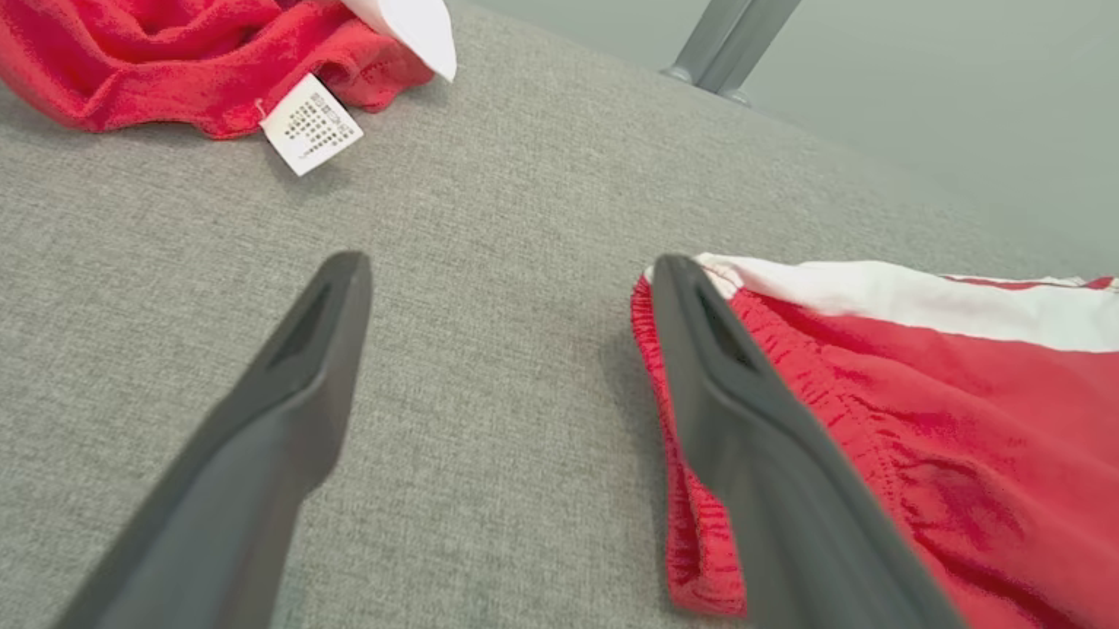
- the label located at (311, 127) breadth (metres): 0.025
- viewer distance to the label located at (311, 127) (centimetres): 23.3
